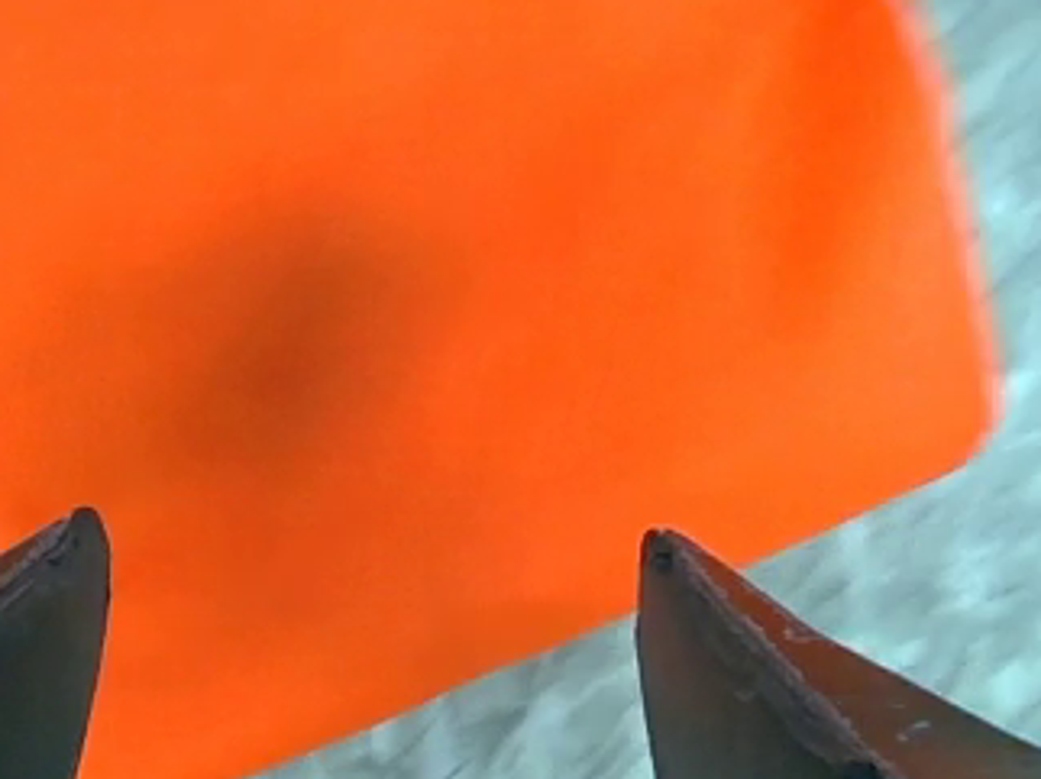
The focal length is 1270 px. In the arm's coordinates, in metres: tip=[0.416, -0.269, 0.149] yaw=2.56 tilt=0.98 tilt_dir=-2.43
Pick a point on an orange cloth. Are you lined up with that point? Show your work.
Orange cloth: pixel (418, 176)
Where the gripper would land, going straight down: (179, 512)
Gap right in the picture ~ 0.052 m
Gap up in the picture ~ 0.075 m
Picture right, in the arm's axes = (cos(yaw), sin(yaw)) = (cos(2.56), sin(2.56)) = (-0.836, 0.549)
Picture up, in the arm's axes = (-sin(yaw), cos(yaw)) = (-0.549, -0.836)
Move = gap right * picture right + gap up * picture up = 0.052 * (-0.836, 0.549) + 0.075 * (-0.549, -0.836) = (-0.085, -0.034) m
New position = tip + move = (0.416, -0.269) + (-0.085, -0.034) = (0.331, -0.303) m
Distance to move = sqrt((-0.085)**2 + (-0.034)**2) = 0.092 m
Lined up (within 0.02 m)? 0.092 >= 0.02, so no
